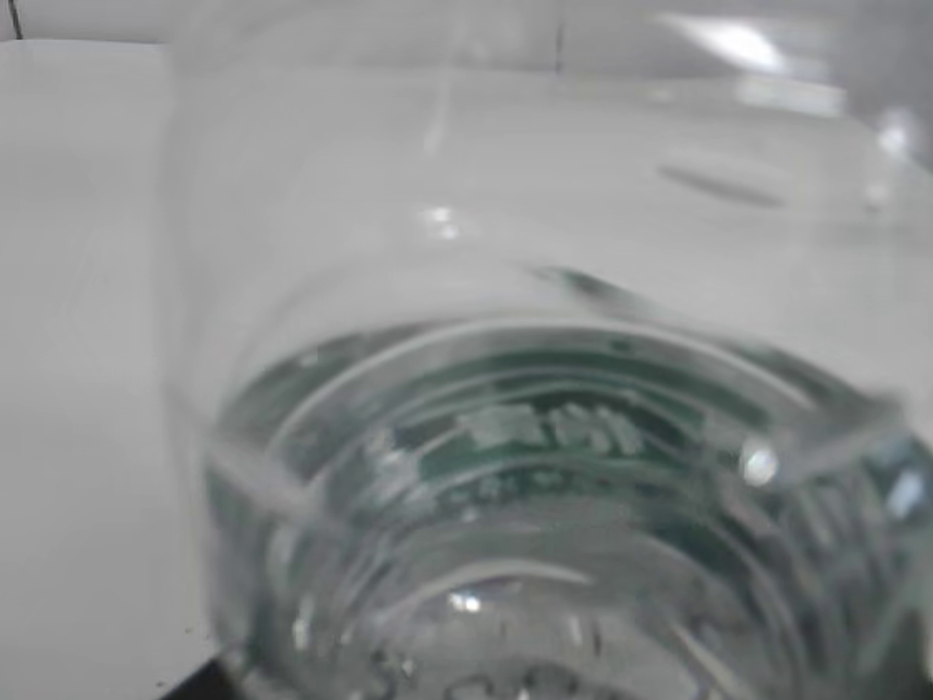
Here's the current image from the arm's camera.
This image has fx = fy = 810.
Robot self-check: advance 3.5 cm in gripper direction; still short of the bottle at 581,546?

yes

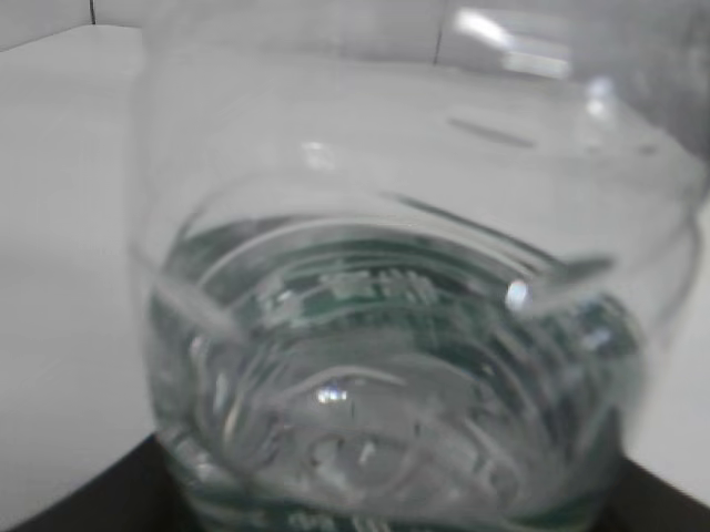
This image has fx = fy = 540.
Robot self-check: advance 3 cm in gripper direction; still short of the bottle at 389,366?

yes

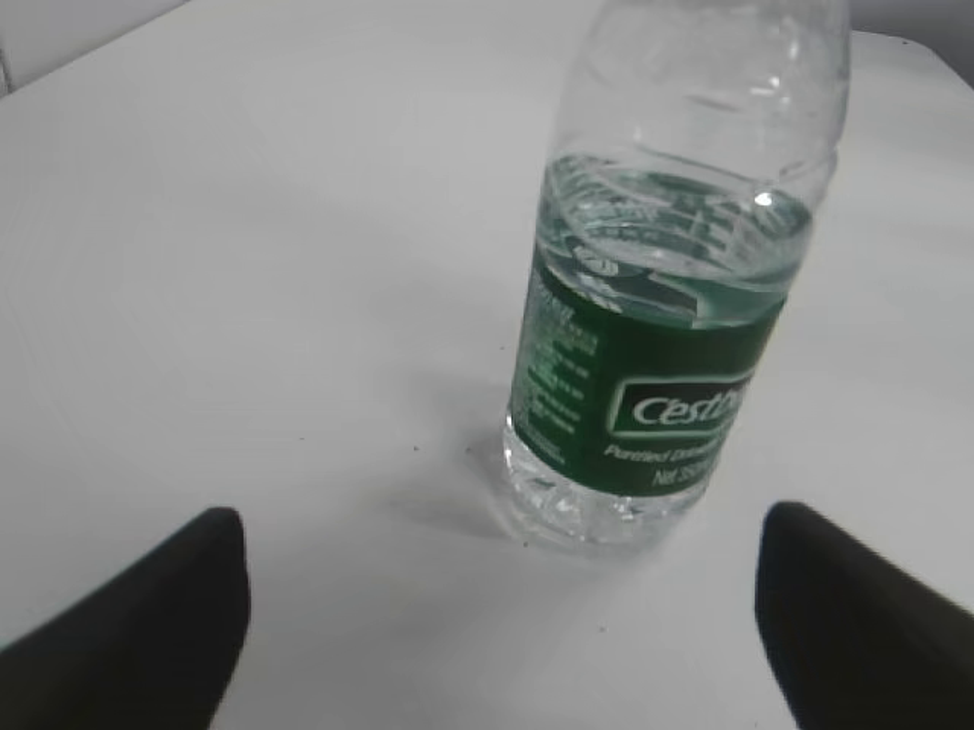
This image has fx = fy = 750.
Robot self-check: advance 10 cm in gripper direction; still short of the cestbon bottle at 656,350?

no

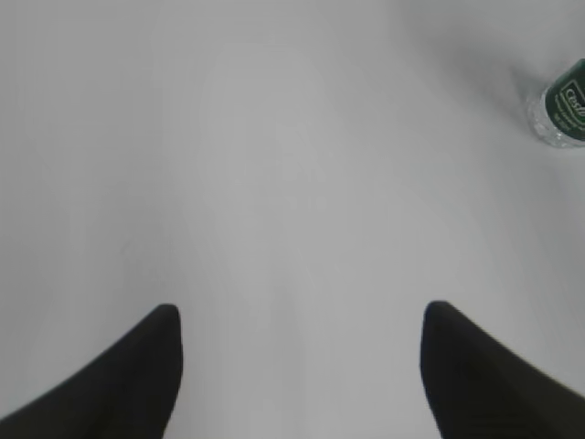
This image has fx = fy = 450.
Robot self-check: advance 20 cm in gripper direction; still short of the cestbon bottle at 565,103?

yes

